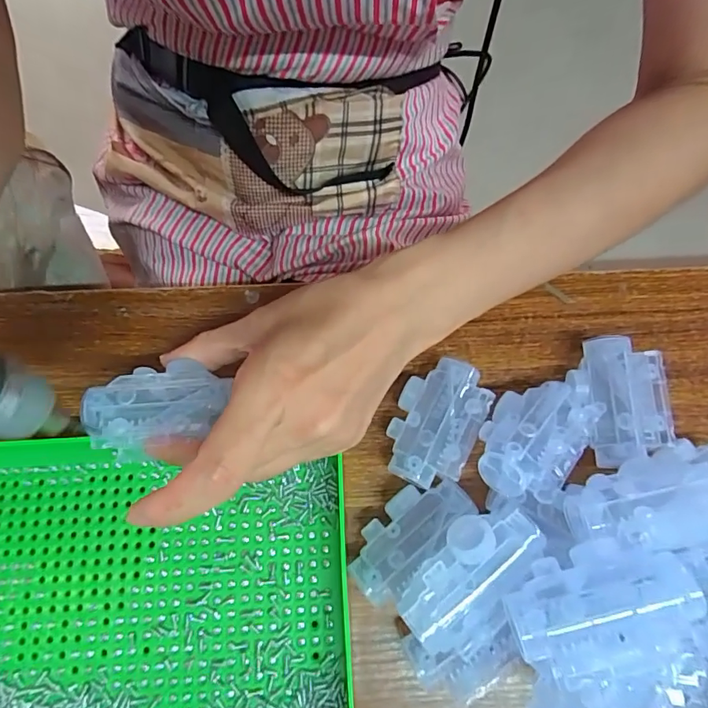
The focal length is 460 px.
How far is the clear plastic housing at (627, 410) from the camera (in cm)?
25.1
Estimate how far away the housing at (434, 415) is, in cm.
25.3
